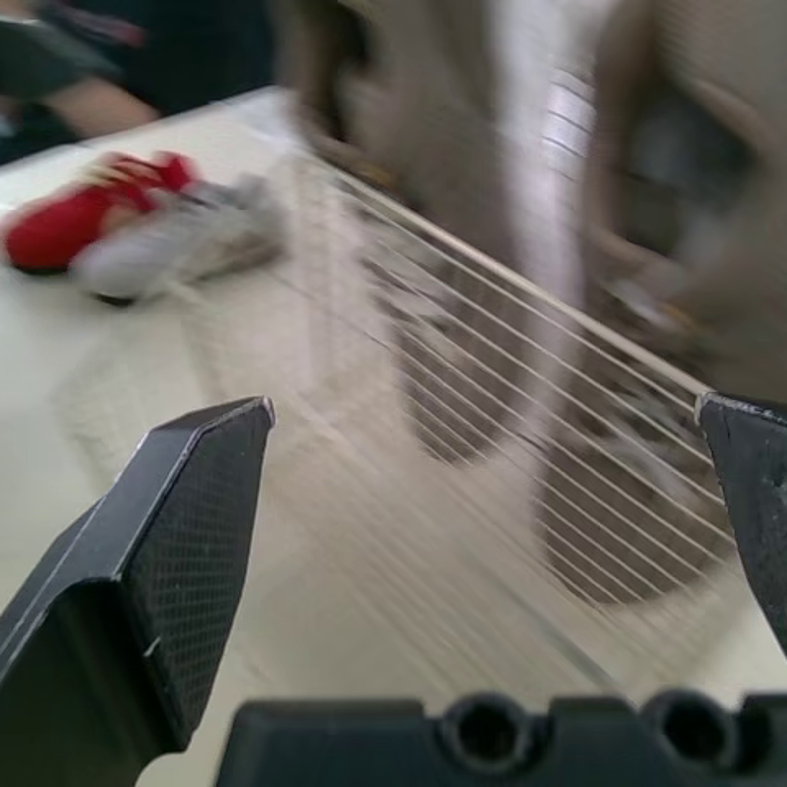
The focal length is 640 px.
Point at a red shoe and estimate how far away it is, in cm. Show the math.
Location: (43, 236)
Edges: (9, 260), (181, 156)
Apparent span = √((181 − 9)² + (260 − 156)²) = 201 px
Real span ≈ 15.9 cm
Depth = focal length × real span ÷ apparent span = 640 × 15.9 ÷ 201 = 50.6 cm
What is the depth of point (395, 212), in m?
0.26
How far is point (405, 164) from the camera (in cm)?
23.4
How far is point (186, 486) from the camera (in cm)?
7.1
